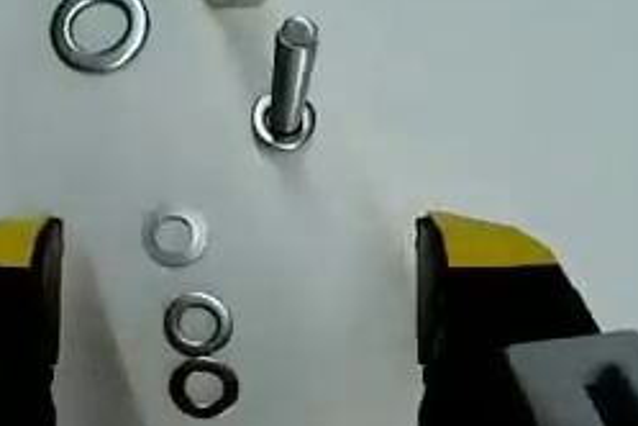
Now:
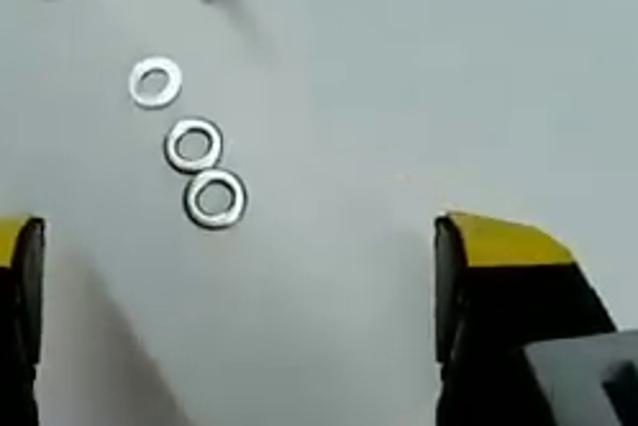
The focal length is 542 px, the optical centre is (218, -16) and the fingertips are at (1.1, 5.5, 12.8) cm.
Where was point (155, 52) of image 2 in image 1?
[183, 197]
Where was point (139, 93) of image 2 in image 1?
[156, 237]
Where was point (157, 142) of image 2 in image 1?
[163, 307]
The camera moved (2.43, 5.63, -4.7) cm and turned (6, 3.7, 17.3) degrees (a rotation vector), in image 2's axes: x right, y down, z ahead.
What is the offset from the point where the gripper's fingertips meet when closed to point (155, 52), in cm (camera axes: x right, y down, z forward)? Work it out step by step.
Same point in image 1: (183, 197)
Lens distortion: small
With the camera's turn undone = (183, 197) rotated by (-6, -3.7, -17.3) degrees = (223, 272)
Disparity in y = 272 - 52 = 220 px
Pixels from centre = 272 - (-16) = 288 px
Depth = (focal length * move down - pixels from centre * move ahead) / disparity = (542 * 5.63 - 288 * (-4.7)) / 220 = (3051.46 - (-1353.6)) / 220 = 4405.06 / 220 = 20.0 cm
Right of the camera = (x - centre x) * depth / focal length = (155 - 218) * 20.0 / 542 = -2.3 cm
Down from the camera = (y - centre y) * depth / focal length = (52 - (-16)) * 20.0 / 542 = 2.5 cm
Offset = (right, down, depth) - fingertips = (-2.3, 2.5, 20.0) - (1.1, 5.5, 12.8) = (-3.4, -3.0, 7.2) cm
Would closing now pinch that exact spot? no
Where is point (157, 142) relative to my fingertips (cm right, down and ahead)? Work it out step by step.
Same point in image 1: (163, 307)
Lens distortion: too large to triangulate
Estimated depth ~ 17.2 cm
Right of the camera ~ -2.0 cm
Down from the camera ~ 5.2 cm
Offset = (right, down, depth) - fingertips = (-2.0, 5.2, 17.2) - (1.1, 5.5, 12.8) = (-3.1, -0.3, 4.4) cm
Would closing now pinch that exact spot? no
